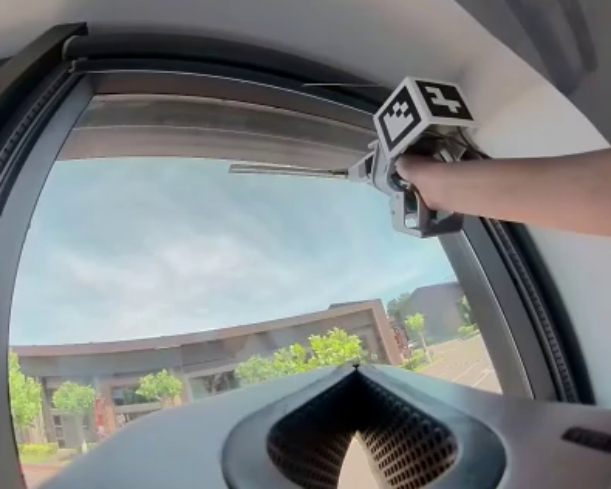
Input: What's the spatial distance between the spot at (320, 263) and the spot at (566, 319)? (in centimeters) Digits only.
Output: 52.3
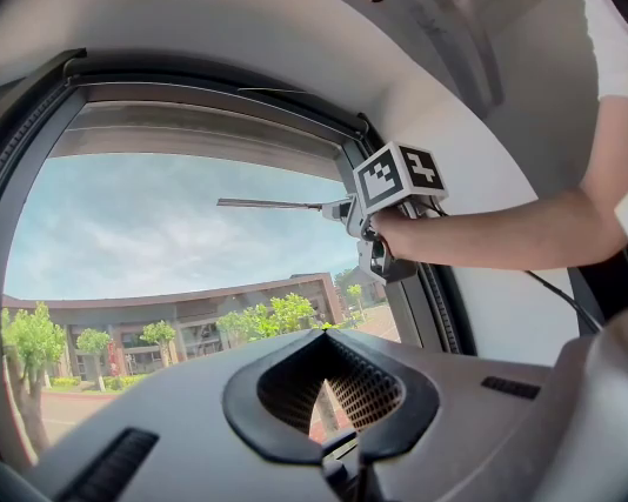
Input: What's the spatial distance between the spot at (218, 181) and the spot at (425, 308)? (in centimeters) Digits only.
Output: 58.5
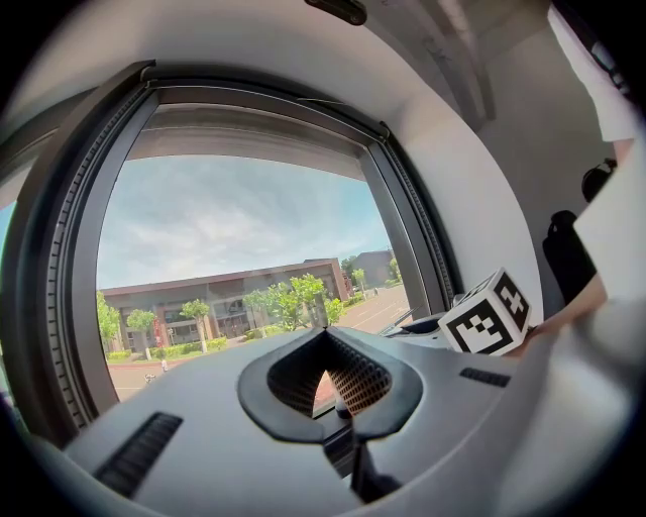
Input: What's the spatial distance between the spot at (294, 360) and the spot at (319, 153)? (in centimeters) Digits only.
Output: 62.5
